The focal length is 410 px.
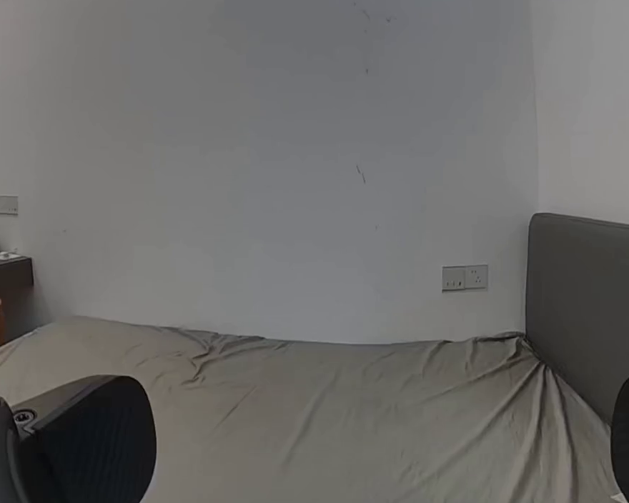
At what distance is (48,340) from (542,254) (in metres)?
1.886

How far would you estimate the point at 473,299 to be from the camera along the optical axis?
4.819 ft

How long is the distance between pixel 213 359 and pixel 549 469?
1.097 m

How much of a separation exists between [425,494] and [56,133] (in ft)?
6.582

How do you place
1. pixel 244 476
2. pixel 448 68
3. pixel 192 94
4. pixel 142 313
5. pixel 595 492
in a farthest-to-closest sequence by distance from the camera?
pixel 142 313 → pixel 192 94 → pixel 448 68 → pixel 244 476 → pixel 595 492

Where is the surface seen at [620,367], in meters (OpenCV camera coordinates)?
(0.672, 0.300, 0.730)

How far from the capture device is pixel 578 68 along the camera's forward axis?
0.958 meters

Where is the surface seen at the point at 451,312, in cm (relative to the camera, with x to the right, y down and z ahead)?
(51.3, 24.5, 148.9)

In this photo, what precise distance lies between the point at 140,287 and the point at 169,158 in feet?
1.849

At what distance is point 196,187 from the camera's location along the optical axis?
1.581m

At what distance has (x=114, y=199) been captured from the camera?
5.423 feet

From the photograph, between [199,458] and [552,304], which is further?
[552,304]

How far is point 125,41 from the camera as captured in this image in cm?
155.3

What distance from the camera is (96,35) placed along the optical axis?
5.164 ft

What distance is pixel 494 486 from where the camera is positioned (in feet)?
2.260

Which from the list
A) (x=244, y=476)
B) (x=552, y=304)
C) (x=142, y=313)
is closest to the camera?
(x=244, y=476)

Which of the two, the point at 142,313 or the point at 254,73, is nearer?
the point at 254,73

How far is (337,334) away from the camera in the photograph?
157.0cm

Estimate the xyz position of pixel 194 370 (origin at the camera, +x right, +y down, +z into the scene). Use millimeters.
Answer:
(-409, 405, 1320)

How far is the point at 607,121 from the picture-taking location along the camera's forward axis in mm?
844

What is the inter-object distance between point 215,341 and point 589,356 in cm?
128.6

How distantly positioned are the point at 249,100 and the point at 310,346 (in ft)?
3.181

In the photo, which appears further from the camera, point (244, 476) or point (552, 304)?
point (552, 304)
